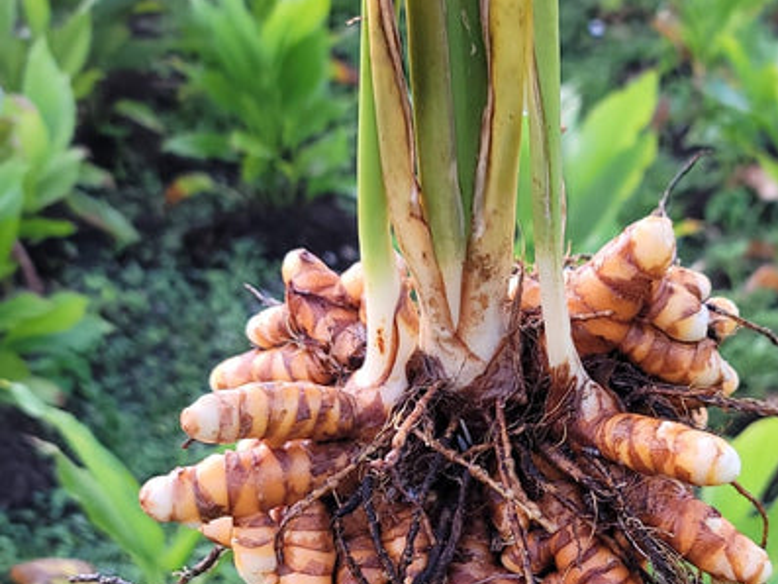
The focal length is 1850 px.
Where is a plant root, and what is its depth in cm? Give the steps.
Location: (494, 498)
Endpoints: (194, 404), (765, 581)
Span in the image = √((765 - 194)² + (581 - 404)²) = 598 px
Physical span ≈ 18.6 cm
Distance from the camera = focal length × physical span / span in the image = 1850 × 18.6 / 598 = 57.5 cm
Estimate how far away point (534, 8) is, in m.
0.530
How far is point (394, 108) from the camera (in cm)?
54.0
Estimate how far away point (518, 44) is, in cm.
53.9
